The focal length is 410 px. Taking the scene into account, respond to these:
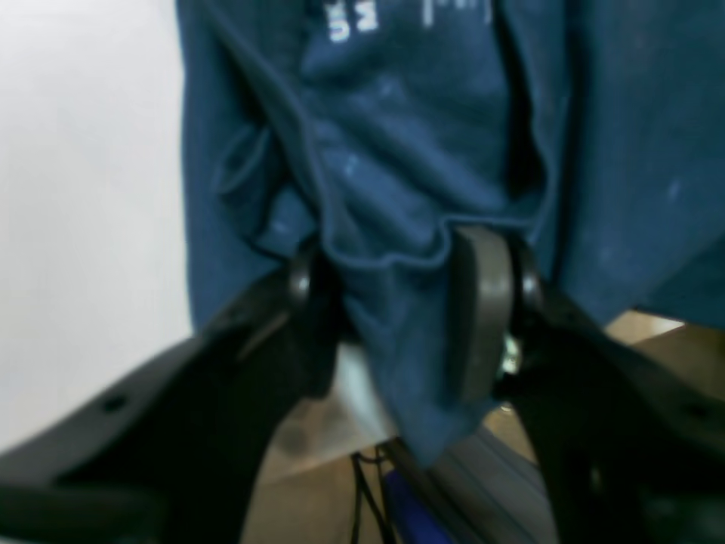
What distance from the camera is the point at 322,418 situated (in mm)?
158

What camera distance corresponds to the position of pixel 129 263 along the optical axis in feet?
0.405

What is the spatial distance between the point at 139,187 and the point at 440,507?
280 millimetres

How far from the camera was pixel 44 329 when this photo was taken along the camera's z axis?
12.0 cm

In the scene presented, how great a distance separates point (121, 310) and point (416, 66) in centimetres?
10.8

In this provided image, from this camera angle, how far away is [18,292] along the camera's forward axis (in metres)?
0.116

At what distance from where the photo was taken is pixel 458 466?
296 millimetres

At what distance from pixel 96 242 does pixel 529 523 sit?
271mm

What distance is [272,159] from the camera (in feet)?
0.357

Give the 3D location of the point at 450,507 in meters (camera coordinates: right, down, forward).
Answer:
(0.062, 0.164, 0.279)

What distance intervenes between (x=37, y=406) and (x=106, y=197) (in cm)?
6.2

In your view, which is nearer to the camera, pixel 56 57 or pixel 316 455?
pixel 56 57

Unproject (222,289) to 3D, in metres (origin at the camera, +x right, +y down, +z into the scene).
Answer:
(-0.037, 0.005, 0.114)

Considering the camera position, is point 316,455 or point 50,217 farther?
point 316,455

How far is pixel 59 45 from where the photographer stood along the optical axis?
108 millimetres

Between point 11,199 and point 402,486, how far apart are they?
0.320 meters

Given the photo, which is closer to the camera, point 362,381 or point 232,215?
point 232,215

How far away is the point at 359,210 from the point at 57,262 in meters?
0.082

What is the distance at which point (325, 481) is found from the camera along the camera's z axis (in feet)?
3.367

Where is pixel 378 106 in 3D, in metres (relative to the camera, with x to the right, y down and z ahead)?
(0.005, -0.045, 0.114)

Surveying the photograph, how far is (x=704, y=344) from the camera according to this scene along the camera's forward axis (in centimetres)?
134.0
